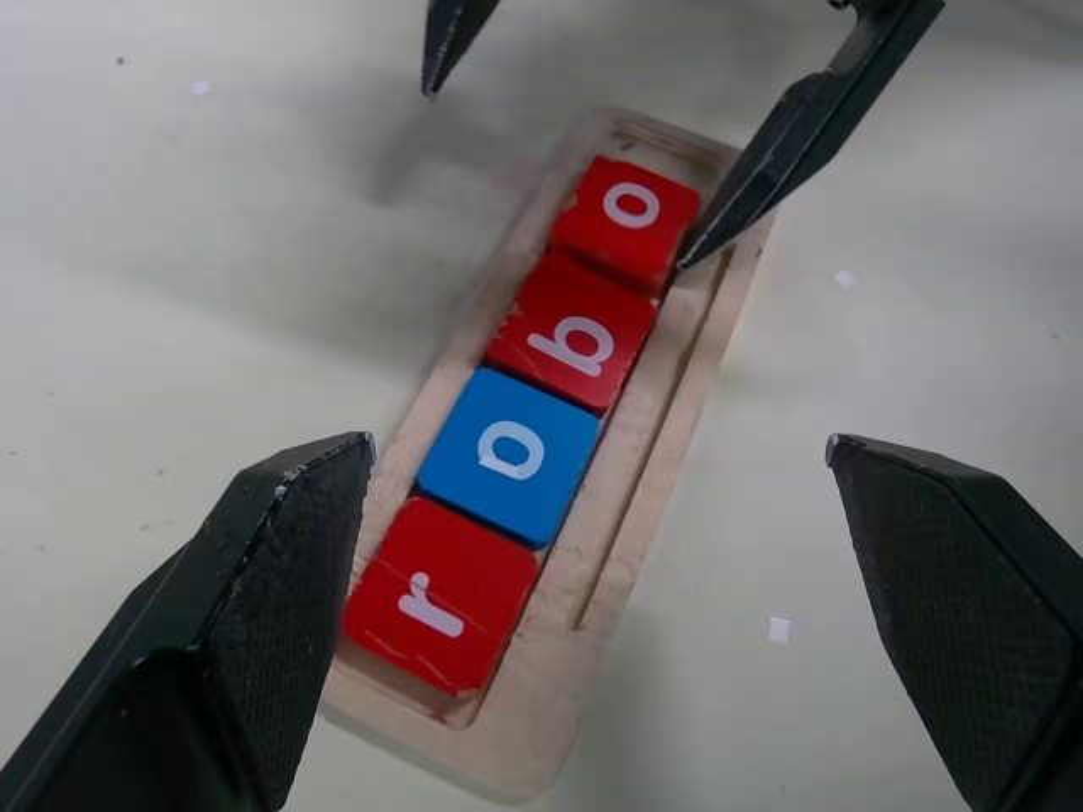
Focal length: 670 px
Estimate the red block located at (572, 330)'s real width, not how big it looks in the image. Report lengths in m. 0.031
Do you know how wide the tile located at (510, 455) is (m)? 0.030
Please tell me the depth of the tile located at (510, 455) as seen from the camera. Report lengths in m. 0.141
distance from camera to the red block located at (572, 330) (m)? 0.154
How far is the red block located at (572, 330) to the tile located at (510, 455) (m)? 0.034
